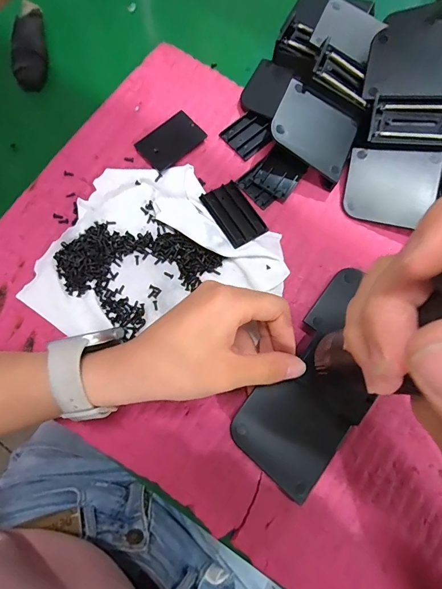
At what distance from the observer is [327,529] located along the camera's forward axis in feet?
0.828

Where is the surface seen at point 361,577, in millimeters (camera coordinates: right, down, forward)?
(97, 195, 246)

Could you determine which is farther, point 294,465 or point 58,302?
point 58,302

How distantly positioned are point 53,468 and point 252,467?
32.8cm

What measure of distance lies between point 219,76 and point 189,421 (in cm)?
30.9

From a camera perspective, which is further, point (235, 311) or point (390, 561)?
point (390, 561)

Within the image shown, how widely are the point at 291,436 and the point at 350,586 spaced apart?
10.7cm

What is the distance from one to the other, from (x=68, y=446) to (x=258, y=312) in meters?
0.389

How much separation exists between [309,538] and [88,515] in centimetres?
24.3

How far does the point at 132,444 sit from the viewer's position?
26.5 cm

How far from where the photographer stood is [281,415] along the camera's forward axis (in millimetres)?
255

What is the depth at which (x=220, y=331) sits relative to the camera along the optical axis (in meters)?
0.216

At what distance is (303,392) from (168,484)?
0.387ft

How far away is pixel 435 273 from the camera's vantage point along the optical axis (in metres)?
0.092

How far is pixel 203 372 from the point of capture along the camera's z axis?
21.5 centimetres

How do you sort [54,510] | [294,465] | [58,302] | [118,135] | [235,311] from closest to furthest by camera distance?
1. [235,311]
2. [294,465]
3. [58,302]
4. [118,135]
5. [54,510]

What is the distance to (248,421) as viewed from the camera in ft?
0.827

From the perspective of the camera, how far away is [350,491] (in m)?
0.259

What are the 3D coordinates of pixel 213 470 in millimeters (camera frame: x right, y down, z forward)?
(-6, 128, 262)

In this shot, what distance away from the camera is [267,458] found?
248 millimetres

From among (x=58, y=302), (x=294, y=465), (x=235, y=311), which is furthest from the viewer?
(x=58, y=302)

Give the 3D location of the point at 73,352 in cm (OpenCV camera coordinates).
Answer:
(-8.8, 3.5, 21.5)

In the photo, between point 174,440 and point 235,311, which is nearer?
point 235,311
